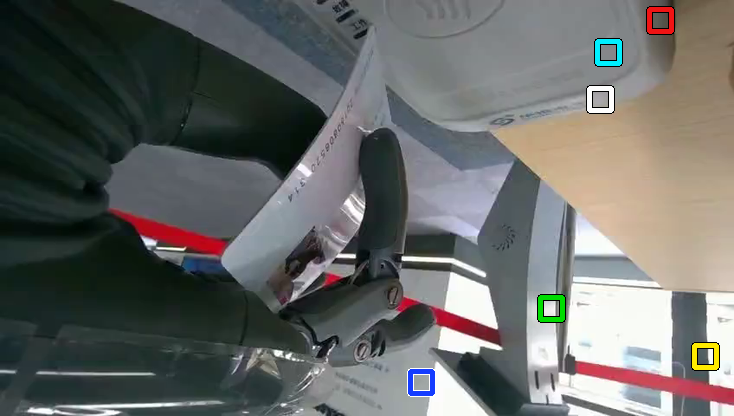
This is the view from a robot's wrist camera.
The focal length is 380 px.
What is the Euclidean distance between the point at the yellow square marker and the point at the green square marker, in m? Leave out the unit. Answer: 2.36
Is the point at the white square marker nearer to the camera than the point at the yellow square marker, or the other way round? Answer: point at the white square marker
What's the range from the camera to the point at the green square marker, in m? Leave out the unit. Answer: 1.24
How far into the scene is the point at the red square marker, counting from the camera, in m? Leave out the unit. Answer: 0.09
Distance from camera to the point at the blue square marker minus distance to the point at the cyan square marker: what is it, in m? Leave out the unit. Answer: 2.99
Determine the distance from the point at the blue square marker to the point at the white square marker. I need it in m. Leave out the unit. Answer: 3.33
